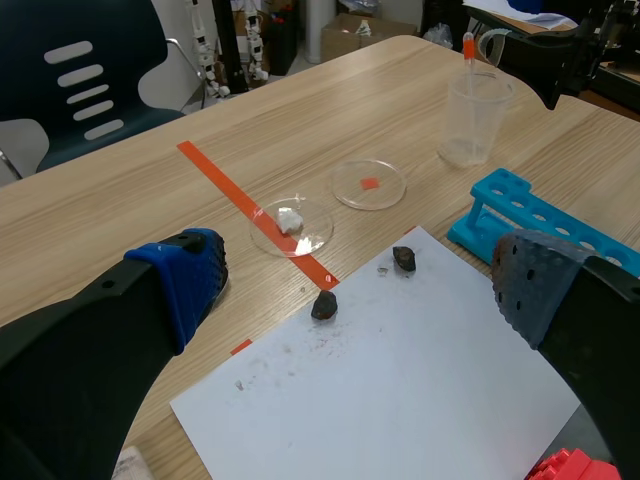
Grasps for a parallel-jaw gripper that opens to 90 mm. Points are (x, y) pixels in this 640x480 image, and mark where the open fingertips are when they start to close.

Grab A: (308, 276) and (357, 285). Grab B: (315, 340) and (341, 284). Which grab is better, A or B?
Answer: B

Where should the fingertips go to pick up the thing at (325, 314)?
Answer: [[305, 302], [346, 317]]

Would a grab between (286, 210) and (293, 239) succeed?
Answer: Yes

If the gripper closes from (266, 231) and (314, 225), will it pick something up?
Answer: Yes

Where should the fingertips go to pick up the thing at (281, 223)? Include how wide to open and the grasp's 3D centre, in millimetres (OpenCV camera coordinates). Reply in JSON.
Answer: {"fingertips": [[267, 225], [312, 221]], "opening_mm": 49, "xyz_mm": [-37, -26, 435]}

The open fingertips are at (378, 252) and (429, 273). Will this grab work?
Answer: Yes

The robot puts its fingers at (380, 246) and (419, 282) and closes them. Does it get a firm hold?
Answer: Yes

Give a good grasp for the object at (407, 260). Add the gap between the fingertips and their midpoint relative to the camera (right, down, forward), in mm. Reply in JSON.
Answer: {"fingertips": [[388, 272], [415, 253]], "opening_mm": 40, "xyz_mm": [79, 15, 396]}

